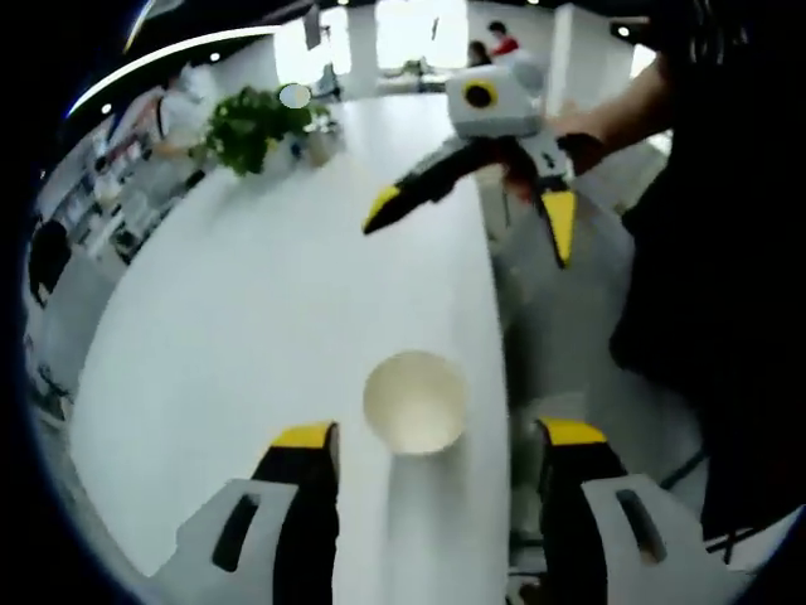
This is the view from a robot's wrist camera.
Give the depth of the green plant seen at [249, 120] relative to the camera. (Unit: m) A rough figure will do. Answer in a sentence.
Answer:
The camera is separated from the green plant seen at [249, 120] by 0.41 meters.
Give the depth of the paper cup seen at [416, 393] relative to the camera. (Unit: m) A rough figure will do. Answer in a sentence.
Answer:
The camera is separated from the paper cup seen at [416, 393] by 0.17 meters.
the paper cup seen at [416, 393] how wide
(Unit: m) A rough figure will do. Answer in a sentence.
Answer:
Edge to edge, the paper cup seen at [416, 393] spans 0.06 meters.
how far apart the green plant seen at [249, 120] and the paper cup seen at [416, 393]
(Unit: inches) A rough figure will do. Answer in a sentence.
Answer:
Taking depth into account, the green plant seen at [249, 120] and the paper cup seen at [416, 393] are 28 inches apart.
